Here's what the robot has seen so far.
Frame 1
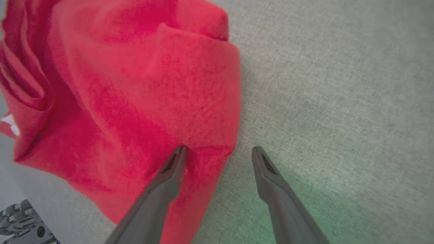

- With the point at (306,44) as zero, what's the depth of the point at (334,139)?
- Around -0.021 m.
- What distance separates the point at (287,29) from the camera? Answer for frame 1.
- Around 0.135 m.
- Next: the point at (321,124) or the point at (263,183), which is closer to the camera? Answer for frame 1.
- The point at (263,183).
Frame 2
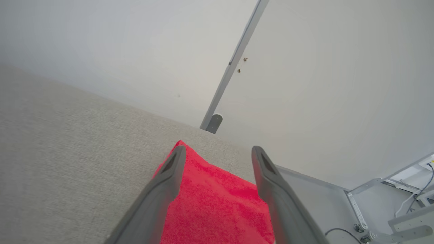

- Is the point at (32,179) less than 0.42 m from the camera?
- Yes.
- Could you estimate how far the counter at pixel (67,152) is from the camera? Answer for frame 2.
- Around 0.233 m.
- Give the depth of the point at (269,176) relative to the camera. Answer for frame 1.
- Around 0.081 m.
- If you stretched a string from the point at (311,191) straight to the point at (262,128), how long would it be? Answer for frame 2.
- Around 0.526 m.
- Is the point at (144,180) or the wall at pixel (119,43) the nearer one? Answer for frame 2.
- The point at (144,180).
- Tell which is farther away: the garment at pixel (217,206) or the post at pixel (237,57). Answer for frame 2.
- The post.
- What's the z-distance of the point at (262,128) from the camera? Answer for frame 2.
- Around 0.702 m.
